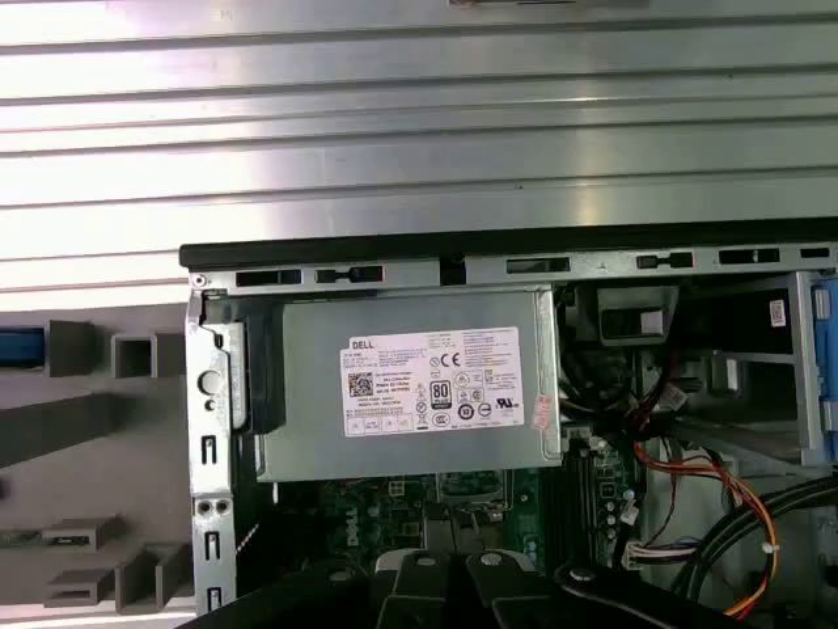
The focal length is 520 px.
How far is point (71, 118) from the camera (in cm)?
38.1
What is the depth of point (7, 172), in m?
0.379
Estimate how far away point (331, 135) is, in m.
0.385
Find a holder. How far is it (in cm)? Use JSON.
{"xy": [75, 399], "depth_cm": 33.5}
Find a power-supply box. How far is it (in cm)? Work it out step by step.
Pixel: (405, 387)
Edge pixels: (283, 390), (556, 374)
Size in pixels = sqrt((556 - 283)^2 + (390 - 374)^2) = 273 px
Actual size ≈ 11.7 cm
Depth = focal length * actual size / size in pixels = 520 * 11.7 / 273 = 22.3 cm
